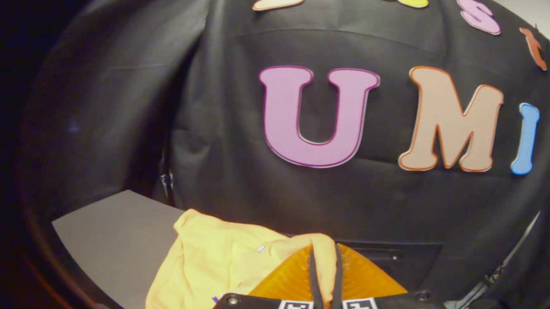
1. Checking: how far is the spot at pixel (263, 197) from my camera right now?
63cm
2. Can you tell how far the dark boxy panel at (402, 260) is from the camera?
29cm
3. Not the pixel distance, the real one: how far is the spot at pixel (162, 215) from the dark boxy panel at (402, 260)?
50cm
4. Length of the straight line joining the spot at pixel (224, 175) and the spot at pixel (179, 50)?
51cm
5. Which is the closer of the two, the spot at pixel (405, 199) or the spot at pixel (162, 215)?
The spot at pixel (162, 215)
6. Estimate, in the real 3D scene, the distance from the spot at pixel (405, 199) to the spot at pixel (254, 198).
46cm
